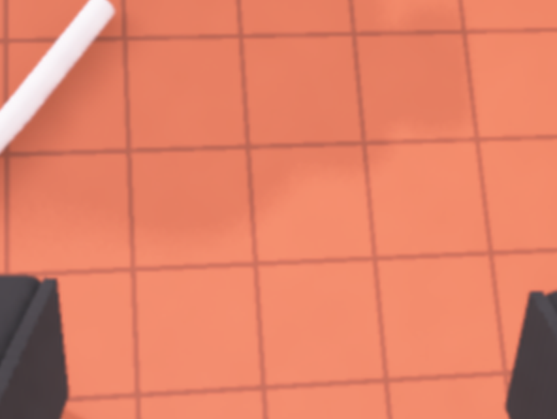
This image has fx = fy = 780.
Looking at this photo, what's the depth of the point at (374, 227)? roughly 21.7 centimetres
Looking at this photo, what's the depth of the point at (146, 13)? roughly 22.3 centimetres
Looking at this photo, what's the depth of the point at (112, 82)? roughly 21.7 centimetres
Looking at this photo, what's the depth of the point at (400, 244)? roughly 21.7 centimetres
